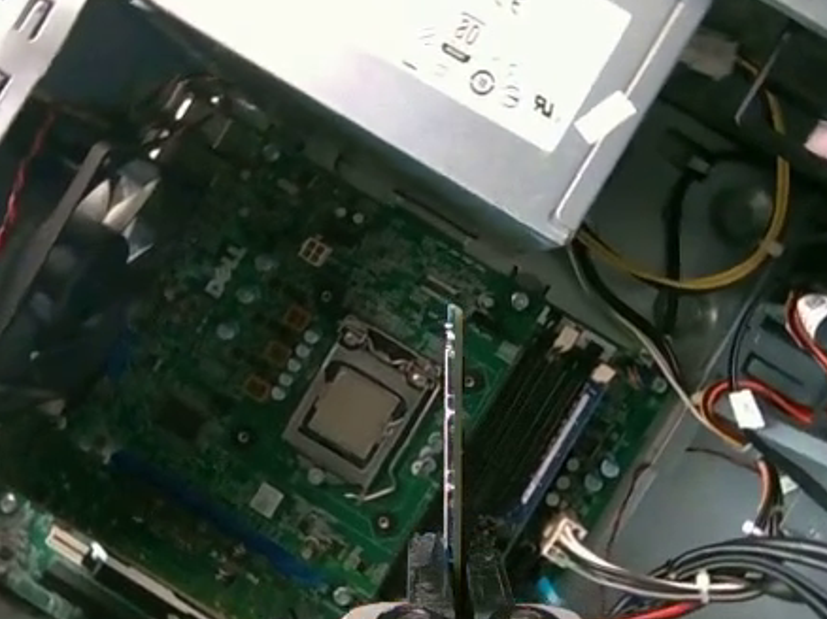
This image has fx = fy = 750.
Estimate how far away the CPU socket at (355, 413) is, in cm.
33.9
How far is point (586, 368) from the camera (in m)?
0.325
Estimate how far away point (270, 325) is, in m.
0.341
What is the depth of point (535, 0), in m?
0.197
